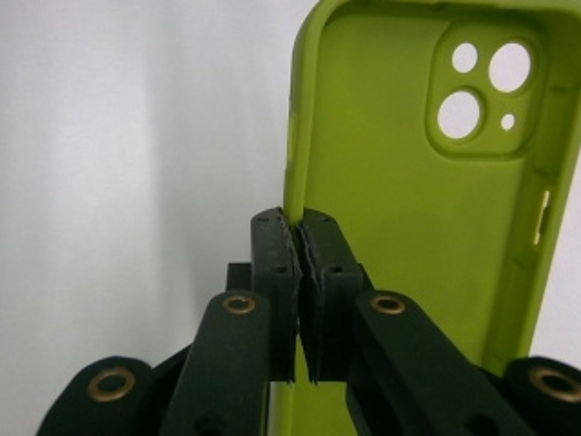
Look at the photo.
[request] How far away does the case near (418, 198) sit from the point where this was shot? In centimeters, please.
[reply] 10.4 cm
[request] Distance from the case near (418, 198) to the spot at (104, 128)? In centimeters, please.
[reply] 12.5 cm
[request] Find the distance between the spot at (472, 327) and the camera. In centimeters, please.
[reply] 11.9 cm
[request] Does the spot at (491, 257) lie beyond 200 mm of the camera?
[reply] no
